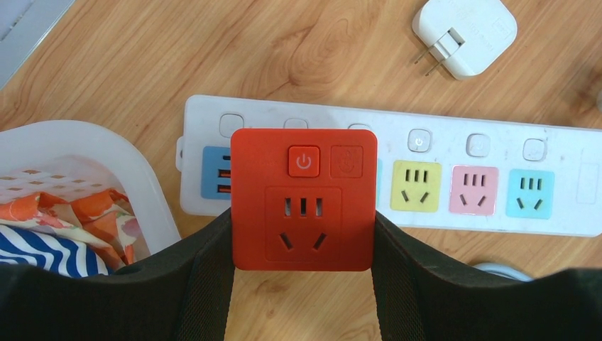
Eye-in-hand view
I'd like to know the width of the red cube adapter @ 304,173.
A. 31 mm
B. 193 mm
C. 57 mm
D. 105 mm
C. 57 mm
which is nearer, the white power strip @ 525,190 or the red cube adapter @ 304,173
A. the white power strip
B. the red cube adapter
B. the red cube adapter
